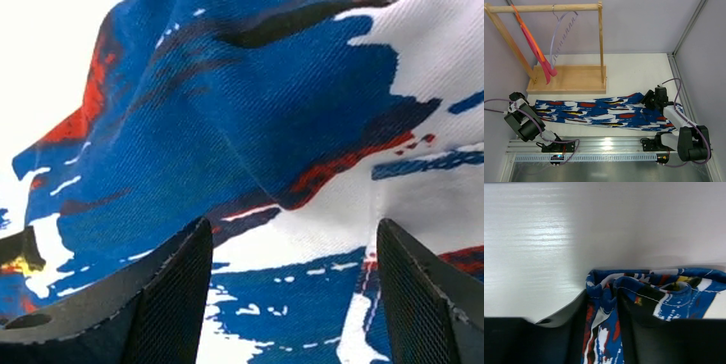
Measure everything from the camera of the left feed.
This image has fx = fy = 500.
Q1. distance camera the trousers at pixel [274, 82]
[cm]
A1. ~12.6 cm.

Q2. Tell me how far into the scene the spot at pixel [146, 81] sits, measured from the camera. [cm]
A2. ~14.5 cm.

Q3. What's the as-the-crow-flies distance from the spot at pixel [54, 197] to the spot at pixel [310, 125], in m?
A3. ~0.119 m.

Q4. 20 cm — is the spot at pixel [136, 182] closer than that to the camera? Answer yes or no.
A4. Yes.

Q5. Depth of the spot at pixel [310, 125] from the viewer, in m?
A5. ~0.131 m.

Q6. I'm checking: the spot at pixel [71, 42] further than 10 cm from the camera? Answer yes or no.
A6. Yes.

